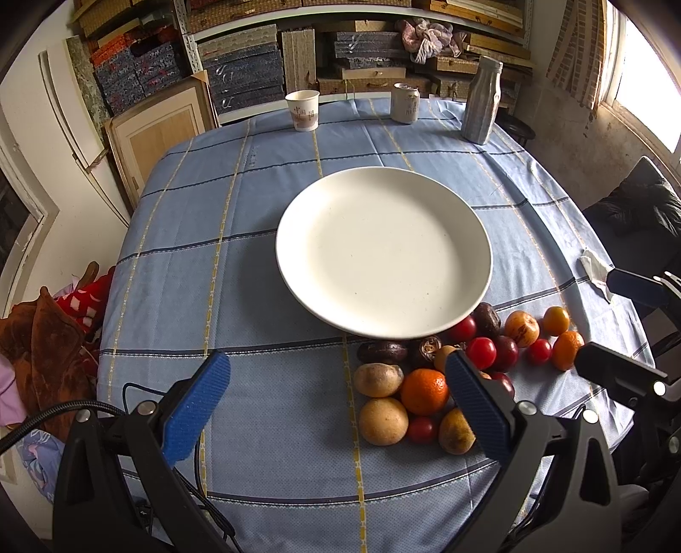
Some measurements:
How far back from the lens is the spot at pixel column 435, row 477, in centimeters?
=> That's 17.8 centimeters.
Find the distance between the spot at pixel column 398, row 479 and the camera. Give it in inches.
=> Approximately 7.2 inches.
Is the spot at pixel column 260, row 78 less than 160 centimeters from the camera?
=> Yes.
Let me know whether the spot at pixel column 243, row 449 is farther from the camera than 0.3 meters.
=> No.
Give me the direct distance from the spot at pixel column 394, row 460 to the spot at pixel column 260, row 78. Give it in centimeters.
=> Estimated: 151.9 centimeters.
